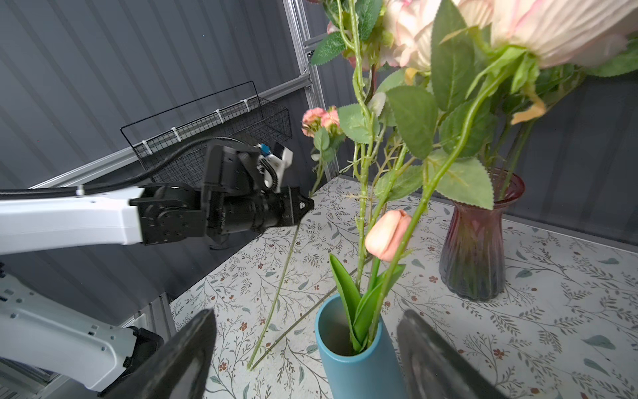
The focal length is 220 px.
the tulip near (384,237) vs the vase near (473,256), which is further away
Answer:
The vase is the farther one.
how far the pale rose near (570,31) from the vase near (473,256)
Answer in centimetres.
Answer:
~33.7 cm
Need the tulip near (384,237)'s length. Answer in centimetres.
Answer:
4.3 cm or so.
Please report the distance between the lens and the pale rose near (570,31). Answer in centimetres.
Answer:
The depth is 10.7 cm.
